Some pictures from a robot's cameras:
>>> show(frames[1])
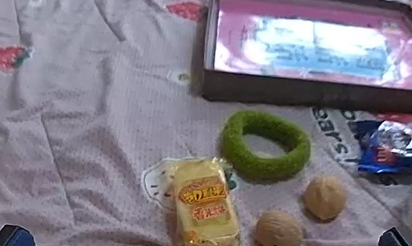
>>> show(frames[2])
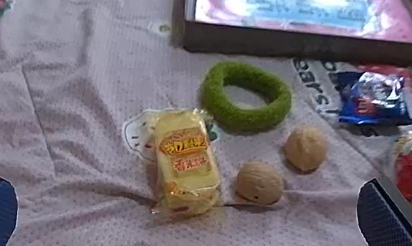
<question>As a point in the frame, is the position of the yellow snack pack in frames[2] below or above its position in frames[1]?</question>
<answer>above</answer>
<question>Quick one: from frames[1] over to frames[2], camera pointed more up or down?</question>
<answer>down</answer>
